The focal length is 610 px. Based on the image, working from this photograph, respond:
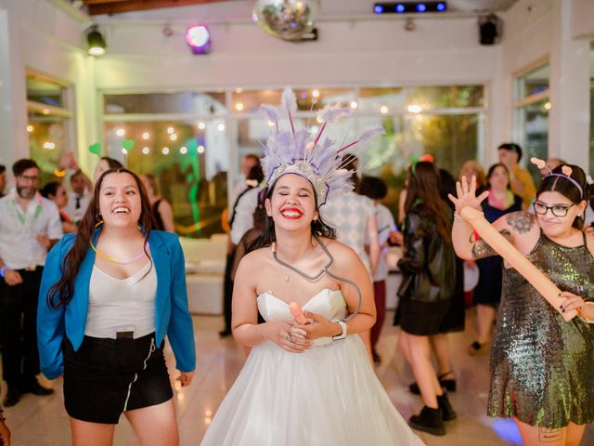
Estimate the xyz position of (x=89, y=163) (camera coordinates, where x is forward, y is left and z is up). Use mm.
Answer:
(8172, 2764, 798)

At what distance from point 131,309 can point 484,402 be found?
9.09ft

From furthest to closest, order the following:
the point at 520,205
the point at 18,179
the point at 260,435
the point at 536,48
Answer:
1. the point at 536,48
2. the point at 520,205
3. the point at 18,179
4. the point at 260,435

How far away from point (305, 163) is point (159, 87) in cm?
639

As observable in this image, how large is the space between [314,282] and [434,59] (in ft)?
20.8

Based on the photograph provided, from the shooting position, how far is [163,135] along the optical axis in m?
8.37

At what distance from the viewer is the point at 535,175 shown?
23.9 feet

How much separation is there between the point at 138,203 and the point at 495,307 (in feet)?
12.4

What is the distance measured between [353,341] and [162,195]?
6530 millimetres

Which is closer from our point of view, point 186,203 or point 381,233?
point 381,233

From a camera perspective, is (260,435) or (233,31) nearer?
(260,435)

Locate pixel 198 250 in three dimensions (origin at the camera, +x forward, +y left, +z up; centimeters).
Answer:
(834, 134, -37)

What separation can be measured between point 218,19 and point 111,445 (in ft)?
20.9

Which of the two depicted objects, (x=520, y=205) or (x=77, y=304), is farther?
(x=520, y=205)

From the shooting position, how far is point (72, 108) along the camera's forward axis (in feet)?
25.6

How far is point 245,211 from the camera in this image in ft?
14.9

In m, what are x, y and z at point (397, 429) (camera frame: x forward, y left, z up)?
(2.23, -0.37, -0.75)

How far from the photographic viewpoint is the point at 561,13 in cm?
575

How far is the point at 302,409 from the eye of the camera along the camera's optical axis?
2.06m

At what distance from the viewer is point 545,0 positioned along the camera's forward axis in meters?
6.31

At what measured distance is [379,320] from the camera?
16.0ft

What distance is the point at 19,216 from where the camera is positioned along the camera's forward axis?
14.3 feet

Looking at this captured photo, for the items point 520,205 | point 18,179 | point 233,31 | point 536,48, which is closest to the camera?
point 18,179
